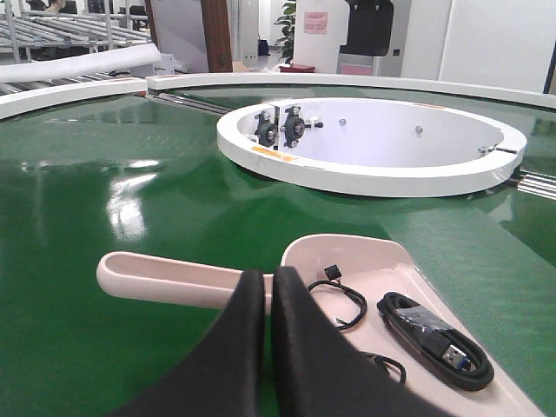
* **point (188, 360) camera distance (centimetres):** 7.9
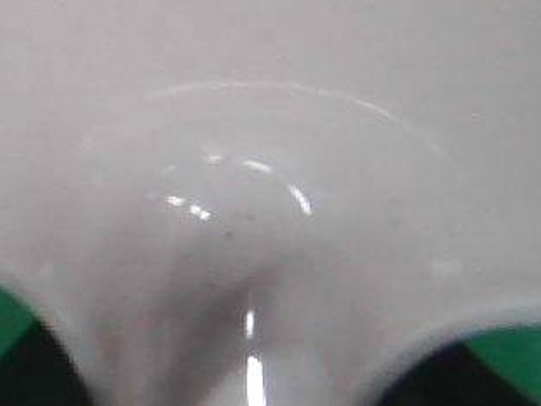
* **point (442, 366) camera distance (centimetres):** 8.9
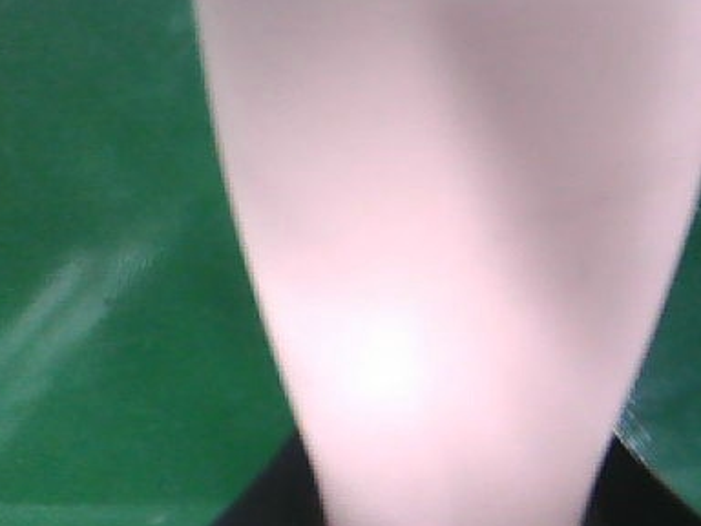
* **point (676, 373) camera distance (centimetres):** 17.9
